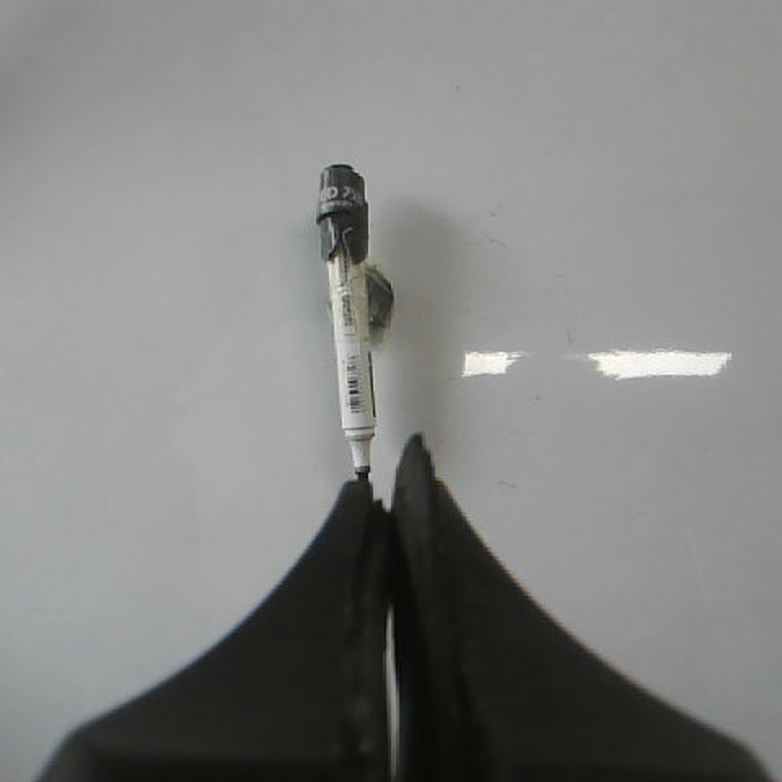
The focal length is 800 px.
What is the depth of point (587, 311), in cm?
36.2
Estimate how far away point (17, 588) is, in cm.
36.2
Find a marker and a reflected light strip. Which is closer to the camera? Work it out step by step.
Marker: pixel (354, 382), depth ~ 26.6 cm
Reflected light strip: pixel (621, 365), depth ~ 35.8 cm
Depths: 26.6 < 35.8
Answer: marker
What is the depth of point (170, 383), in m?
0.37
